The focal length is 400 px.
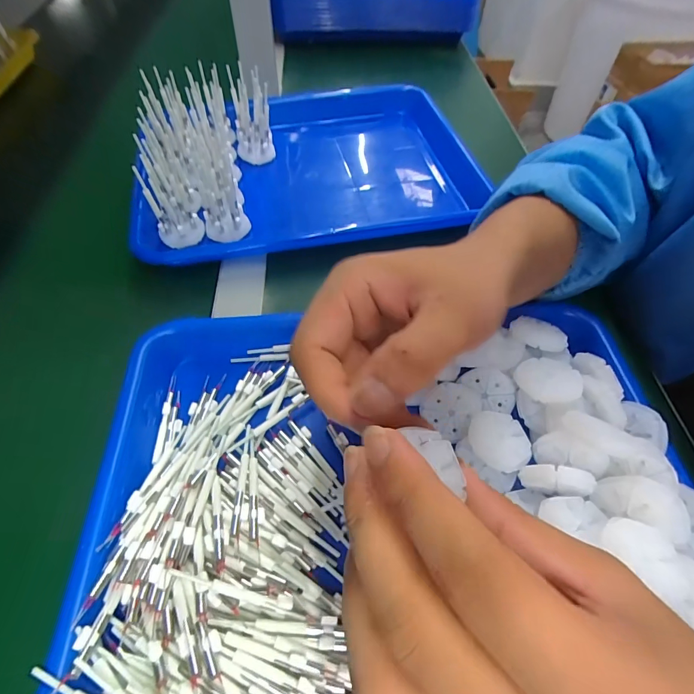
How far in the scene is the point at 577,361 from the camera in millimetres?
264

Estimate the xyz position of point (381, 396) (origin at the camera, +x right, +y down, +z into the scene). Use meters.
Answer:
(0.014, 0.020, 0.158)

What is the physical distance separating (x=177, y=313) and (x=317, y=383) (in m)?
0.65

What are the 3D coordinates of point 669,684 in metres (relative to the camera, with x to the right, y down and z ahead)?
(0.080, 0.084, 0.099)

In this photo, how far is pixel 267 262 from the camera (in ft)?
1.16

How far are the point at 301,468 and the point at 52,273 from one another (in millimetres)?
595

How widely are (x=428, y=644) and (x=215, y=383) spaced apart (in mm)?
211

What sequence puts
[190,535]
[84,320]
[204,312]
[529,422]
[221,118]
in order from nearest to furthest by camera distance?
[190,535] → [529,422] → [221,118] → [84,320] → [204,312]

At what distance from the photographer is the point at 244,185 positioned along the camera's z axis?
1.324 feet

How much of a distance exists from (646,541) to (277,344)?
0.24 meters

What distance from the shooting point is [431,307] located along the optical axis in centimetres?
16.9

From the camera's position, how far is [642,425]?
0.791 feet

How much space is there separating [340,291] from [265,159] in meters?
0.32

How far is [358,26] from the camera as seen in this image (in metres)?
0.61

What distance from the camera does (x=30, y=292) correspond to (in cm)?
60.8

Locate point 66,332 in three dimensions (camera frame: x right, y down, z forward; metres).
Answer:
(-0.452, -0.023, 0.651)

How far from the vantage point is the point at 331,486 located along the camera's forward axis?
9.55 inches

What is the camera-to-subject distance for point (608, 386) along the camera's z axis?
0.788ft

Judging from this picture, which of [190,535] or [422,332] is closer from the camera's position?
[422,332]

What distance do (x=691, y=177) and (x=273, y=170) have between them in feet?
1.19

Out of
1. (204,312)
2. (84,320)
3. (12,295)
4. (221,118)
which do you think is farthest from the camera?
(204,312)

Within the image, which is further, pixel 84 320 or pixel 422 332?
pixel 84 320
